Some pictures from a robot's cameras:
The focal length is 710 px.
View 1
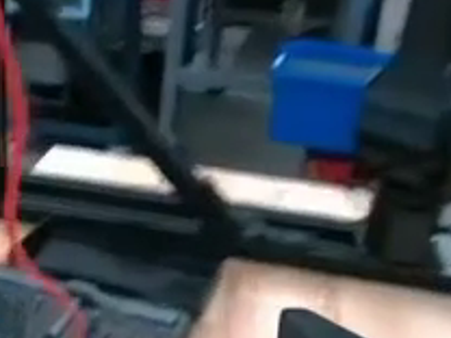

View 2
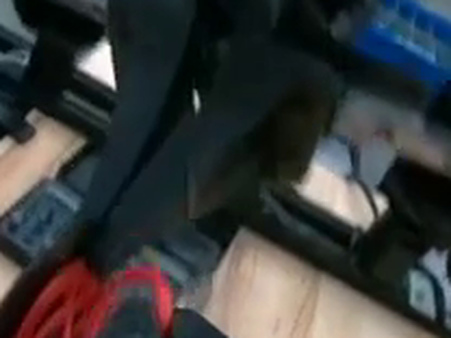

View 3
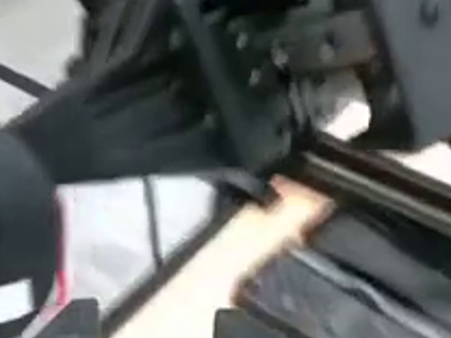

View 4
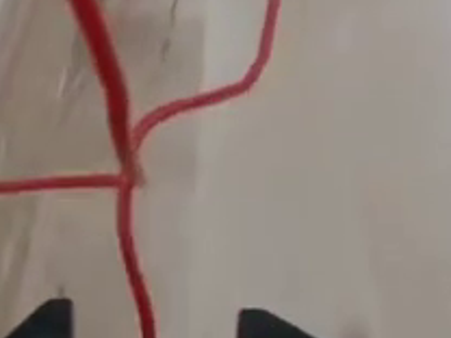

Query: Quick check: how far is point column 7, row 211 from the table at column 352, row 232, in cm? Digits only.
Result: 9.4
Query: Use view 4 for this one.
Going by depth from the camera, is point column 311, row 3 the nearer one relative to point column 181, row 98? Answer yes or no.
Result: No.
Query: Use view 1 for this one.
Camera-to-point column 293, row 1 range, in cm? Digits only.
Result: 330.7
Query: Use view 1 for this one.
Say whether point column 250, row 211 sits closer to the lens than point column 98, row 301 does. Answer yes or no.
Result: No.
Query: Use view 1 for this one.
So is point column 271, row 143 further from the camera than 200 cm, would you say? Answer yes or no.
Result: Yes.
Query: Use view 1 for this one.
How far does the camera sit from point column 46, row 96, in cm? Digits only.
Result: 259.7
